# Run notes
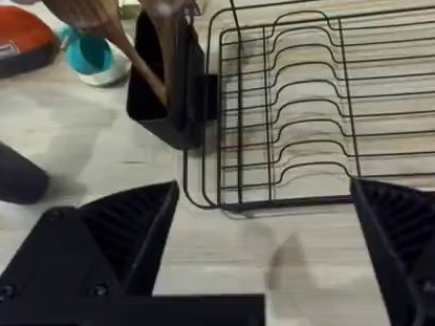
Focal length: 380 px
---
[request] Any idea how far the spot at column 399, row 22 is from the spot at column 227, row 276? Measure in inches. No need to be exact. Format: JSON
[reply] {"result_in": 16}
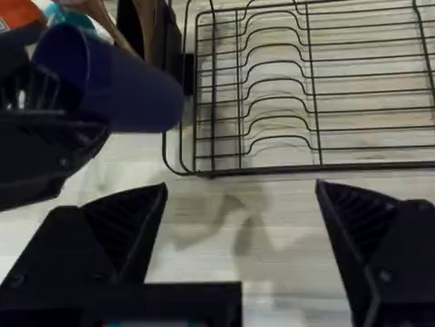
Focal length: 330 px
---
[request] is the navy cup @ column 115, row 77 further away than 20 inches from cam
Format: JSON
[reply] {"result": false}
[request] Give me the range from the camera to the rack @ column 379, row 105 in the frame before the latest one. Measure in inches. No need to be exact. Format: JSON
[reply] {"result_in": 19}
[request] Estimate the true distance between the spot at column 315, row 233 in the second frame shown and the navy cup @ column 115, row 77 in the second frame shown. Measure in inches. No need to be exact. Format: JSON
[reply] {"result_in": 13}
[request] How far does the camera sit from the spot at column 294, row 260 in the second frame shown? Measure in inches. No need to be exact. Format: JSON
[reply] {"result_in": 17}
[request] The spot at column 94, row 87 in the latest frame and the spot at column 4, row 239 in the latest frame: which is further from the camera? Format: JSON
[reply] {"result": "spot at column 4, row 239 in the latest frame"}
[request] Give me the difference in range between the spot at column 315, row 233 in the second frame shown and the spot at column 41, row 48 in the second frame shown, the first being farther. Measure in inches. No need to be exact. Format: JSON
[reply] {"result_in": 7}
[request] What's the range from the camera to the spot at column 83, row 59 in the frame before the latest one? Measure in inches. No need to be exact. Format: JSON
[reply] {"result_in": 21}
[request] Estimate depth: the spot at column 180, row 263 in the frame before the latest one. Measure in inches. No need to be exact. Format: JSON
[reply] {"result_in": 19}
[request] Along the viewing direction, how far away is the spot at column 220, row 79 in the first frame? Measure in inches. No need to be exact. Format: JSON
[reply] {"result_in": 21}
